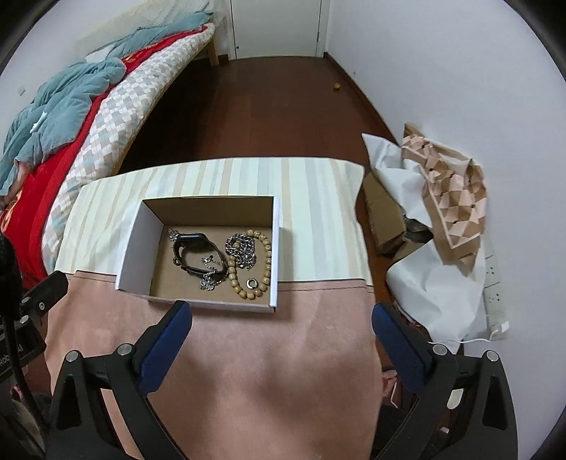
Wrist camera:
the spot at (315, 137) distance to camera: 1.021 m
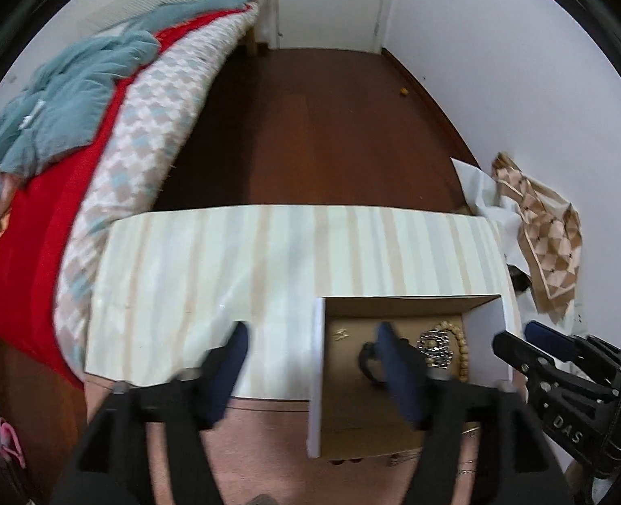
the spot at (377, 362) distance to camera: 0.219 m
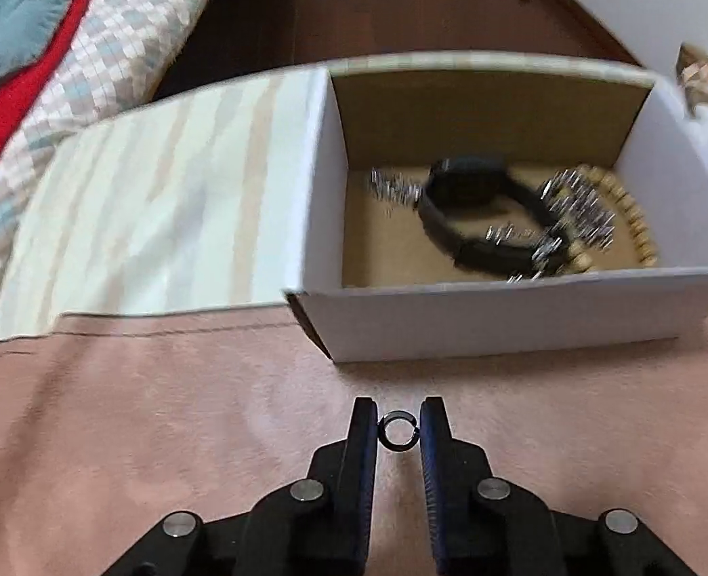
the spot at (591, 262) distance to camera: 0.184 m
